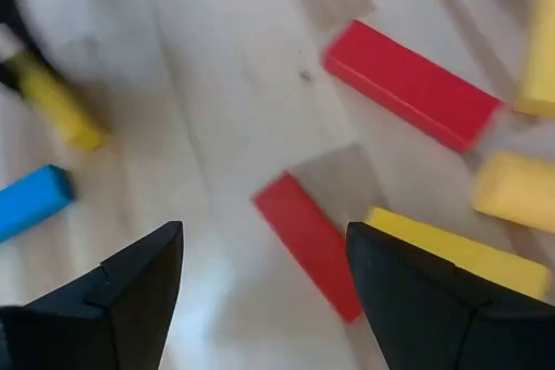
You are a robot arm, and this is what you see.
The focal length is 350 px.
Q: how far sideways is the blue block at 8,209 from the tool tip
A: Left by 14.4 cm
Q: What forward distance along the tool axis separates the fingertips from the blue block at 8,209?
A: About 9.0 cm
Q: Which way should you move, and how far in each direction, so you point directly at the red block at 311,243?
A: Right by 2.7 cm and down by 3.2 cm
Q: How far into the scene is the red block at 311,243, counting from the camera?
A: About 17.0 cm
